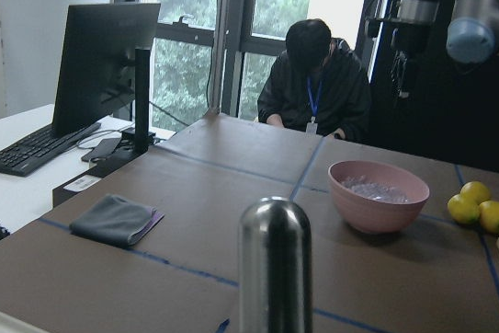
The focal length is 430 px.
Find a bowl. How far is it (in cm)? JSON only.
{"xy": [385, 188], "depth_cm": 90.1}
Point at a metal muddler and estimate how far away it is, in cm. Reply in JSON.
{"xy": [275, 227], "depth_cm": 13.3}
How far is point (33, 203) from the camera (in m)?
1.01
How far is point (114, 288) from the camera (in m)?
0.62
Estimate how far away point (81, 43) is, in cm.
99.7
